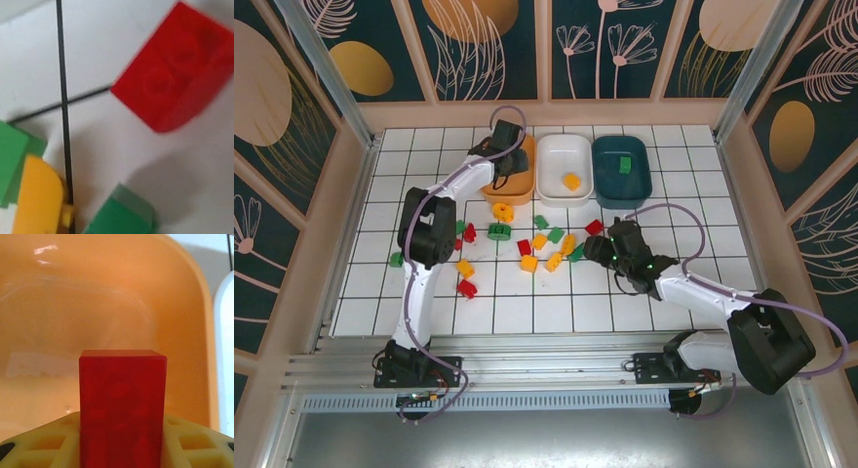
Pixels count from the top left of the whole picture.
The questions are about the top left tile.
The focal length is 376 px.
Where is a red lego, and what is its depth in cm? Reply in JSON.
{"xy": [177, 77], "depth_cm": 14.8}
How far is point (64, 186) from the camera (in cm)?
19.2
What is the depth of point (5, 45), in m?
0.237
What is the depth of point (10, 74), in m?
0.230
